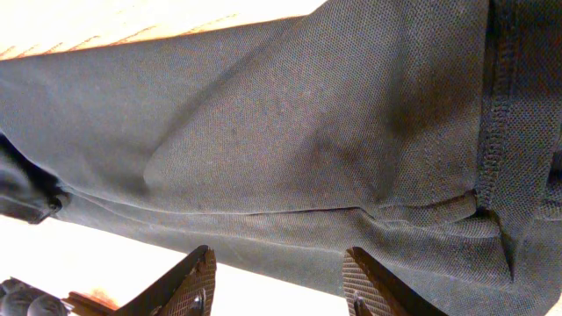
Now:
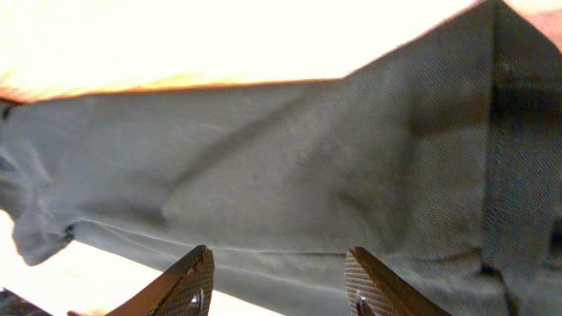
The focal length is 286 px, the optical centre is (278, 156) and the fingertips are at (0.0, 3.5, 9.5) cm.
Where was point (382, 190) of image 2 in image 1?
[369, 135]
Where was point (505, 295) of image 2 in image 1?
[501, 238]
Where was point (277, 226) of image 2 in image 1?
[261, 185]
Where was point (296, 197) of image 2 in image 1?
[279, 151]
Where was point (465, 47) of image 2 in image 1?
out of view
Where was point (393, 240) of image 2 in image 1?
[383, 189]
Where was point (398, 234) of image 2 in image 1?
[387, 182]
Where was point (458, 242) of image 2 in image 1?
[452, 185]
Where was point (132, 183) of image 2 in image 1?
[109, 151]
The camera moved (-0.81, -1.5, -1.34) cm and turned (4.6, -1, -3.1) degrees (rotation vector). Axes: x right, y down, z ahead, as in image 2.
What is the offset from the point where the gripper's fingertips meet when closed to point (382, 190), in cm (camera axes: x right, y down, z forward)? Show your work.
In image 1: (369, 135)
Lens distortion: small
Without the rotation = (369, 135) rotated by (-4.6, 1, 3.1) degrees = (375, 163)
Parallax in y = 163 - 190 = -27 px
Pixels from centre = 163 - 156 = 7 px
Depth = (focal length * move down - pixels from centre * move ahead) / parallax = (286 * (-1.5) - 7 * (-1.34)) / (-27) = (-429 - (-9.38)) / (-27) = -419.62 / (-27) = 15.5 cm
Right of the camera = (x - centre x) * depth / focal length = (382 - 278) * 15.5 / 286 = 5.6 cm
Down from the camera = (y - centre y) * depth / focal length = (190 - 156) * 15.5 / 286 = 1.8 cm
Offset = (right, down, depth) - fingertips = (5.6, 1.8, 15.5) - (0.0, 3.5, 9.5) = (5.6, -1.7, 6.0) cm
Between the fingers? no
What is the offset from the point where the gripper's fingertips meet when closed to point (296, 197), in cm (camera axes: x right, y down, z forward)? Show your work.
In image 1: (279, 151)
Lens distortion: small
Without the rotation = (279, 151) rotated by (-4.6, 1, 3.1) degrees = (284, 174)
Parallax in y = 174 - 197 = -23 px
Pixels from centre = 174 - 156 = 18 px
Depth = (focal length * move down - pixels from centre * move ahead) / parallax = (286 * (-1.5) - 18 * (-1.34)) / (-23) = (-429 - (-24.12)) / (-23) = -404.88 / (-23) = 17.6 cm
Right of the camera = (x - centre x) * depth / focal length = (296 - 278) * 17.6 / 286 = 1.1 cm
Down from the camera = (y - centre y) * depth / focal length = (197 - 156) * 17.6 / 286 = 2.5 cm
Offset = (right, down, depth) - fingertips = (1.1, 2.5, 17.6) - (0.0, 3.5, 9.5) = (1.1, -1.0, 8.1) cm
Between the fingers? no
